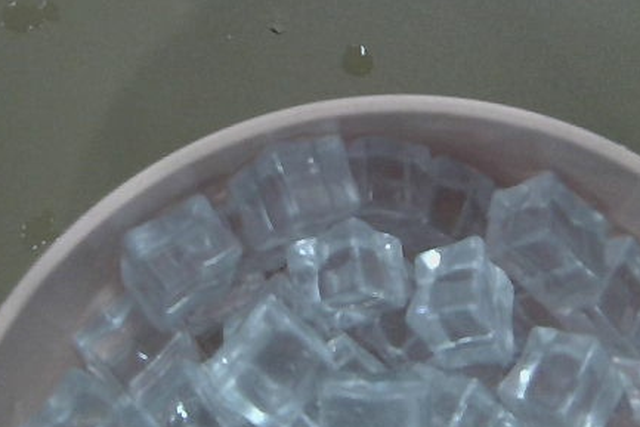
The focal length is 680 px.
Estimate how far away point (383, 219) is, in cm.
17.7
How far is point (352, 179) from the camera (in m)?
0.166
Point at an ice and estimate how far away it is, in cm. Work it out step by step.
Pixel: (463, 300)
Endpoints: (459, 241), (459, 367)
Apparent size = 367 − 241 = 126 px
Real size ≈ 3.1 cm
Distance = focal length × real size ÷ apparent size = 680 × 3.1 ÷ 126 = 16.7 cm
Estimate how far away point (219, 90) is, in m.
0.237
